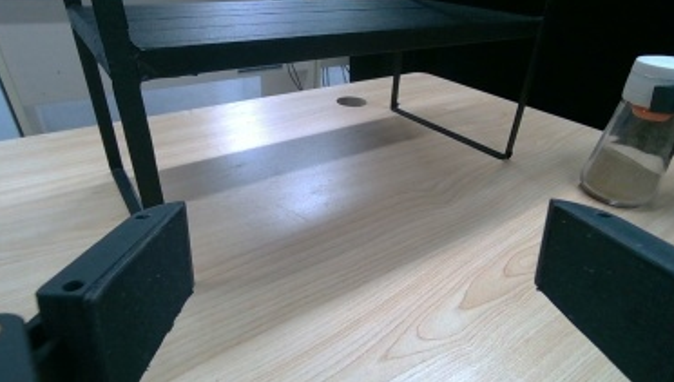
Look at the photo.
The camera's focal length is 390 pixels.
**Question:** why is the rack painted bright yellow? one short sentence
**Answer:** the rack isn't yellow, it's black.

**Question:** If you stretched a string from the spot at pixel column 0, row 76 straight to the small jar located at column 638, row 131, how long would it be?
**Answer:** 1.665 m.

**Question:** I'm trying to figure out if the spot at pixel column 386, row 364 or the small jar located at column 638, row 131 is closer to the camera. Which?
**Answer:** The spot at pixel column 386, row 364.

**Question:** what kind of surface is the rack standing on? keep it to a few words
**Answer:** a light wood-grain tabletop

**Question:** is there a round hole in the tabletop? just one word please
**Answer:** yes

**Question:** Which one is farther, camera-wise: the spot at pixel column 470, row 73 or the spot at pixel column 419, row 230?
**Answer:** The spot at pixel column 470, row 73.

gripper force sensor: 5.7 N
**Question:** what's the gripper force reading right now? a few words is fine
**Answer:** 5.7 N

